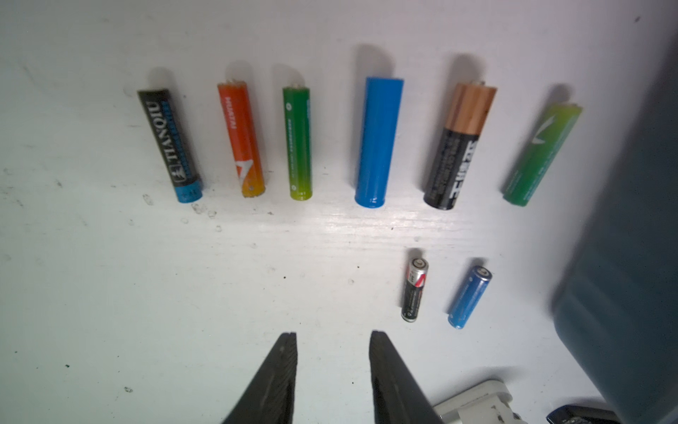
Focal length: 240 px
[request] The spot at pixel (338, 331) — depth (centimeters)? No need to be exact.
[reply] That's 17 cm.
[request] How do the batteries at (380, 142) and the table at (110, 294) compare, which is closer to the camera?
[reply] The batteries is in front.
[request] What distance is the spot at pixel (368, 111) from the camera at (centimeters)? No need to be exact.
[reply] Around 9 cm.
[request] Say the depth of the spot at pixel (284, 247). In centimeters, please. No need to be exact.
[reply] The camera is 13 cm from the spot at pixel (284, 247).
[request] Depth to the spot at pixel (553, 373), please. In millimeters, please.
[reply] The depth is 206 mm.
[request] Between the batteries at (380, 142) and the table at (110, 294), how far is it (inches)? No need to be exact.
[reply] They're about 7 in apart.
